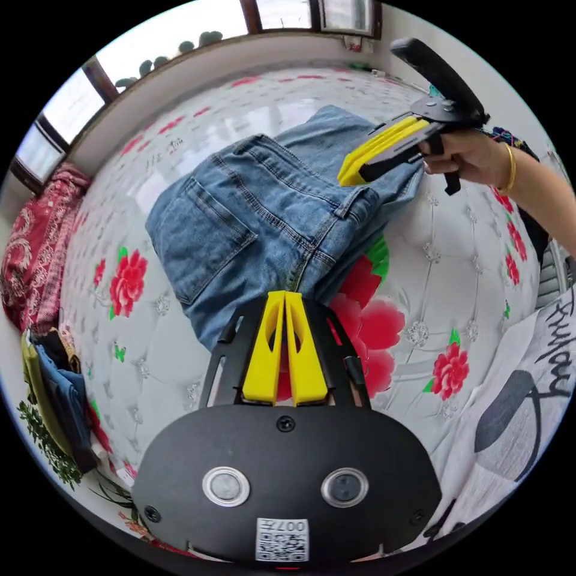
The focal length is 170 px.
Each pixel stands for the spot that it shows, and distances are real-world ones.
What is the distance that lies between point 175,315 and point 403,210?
14.52 inches

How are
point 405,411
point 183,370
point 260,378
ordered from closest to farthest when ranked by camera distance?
point 260,378 → point 405,411 → point 183,370

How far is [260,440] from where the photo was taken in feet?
0.132

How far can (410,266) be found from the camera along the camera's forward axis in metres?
0.184

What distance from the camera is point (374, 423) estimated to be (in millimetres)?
43

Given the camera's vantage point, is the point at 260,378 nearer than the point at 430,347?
Yes

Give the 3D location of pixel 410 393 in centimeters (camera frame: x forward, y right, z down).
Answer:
(15.1, 14.7, 12.4)

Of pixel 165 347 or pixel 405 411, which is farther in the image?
pixel 165 347

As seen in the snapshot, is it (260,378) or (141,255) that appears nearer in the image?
(260,378)

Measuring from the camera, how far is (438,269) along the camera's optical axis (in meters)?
0.178

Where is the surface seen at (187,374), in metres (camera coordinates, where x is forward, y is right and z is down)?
(0.189, -0.141, 0.112)

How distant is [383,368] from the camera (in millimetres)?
163

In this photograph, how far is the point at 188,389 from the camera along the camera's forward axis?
0.603ft

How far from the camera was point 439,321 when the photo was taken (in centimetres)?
16.5

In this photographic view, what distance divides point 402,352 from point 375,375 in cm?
4.2

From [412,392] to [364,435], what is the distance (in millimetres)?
183

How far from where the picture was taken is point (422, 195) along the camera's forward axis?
20.6 cm

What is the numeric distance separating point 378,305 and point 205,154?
1.514ft

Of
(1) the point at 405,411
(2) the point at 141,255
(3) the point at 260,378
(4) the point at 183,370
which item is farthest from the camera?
(2) the point at 141,255

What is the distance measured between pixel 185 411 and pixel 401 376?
0.290 m

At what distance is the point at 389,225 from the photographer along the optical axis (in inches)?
7.81

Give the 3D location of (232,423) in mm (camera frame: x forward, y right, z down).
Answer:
(44, -19, 44)
